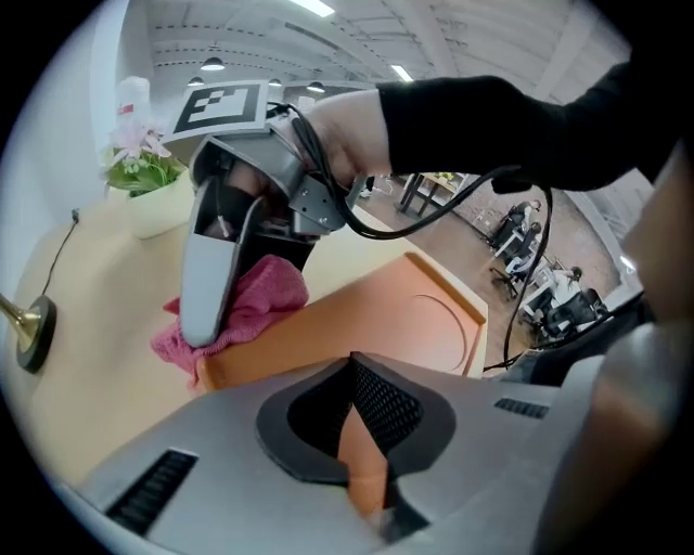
- Does the cloth at (x=256, y=310) lie beyond 0.13 metres of the camera? (Y/N)
- N
- Is the surface at (x=390, y=321) out past 0.11 metres from the camera? (Y/N)
- Y
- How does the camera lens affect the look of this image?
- Wide fisheye distortion with dark corners
- Say whether the tray at (x=422, y=325) is located less than 0.1 metres from the camera that shot this. (Y/N)
- N
- Is the camera more than 5.2 metres away from the surface at (x=396, y=198)? (Y/N)
- N
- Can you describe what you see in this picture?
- A person's hand holds a gripper with a black-and-white marker on it against a pink cloth at the edge of an orange tray on a light tabletop, with a potted plant to the left and an office with seated people in the background.
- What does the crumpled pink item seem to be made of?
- Soft, textured fabric
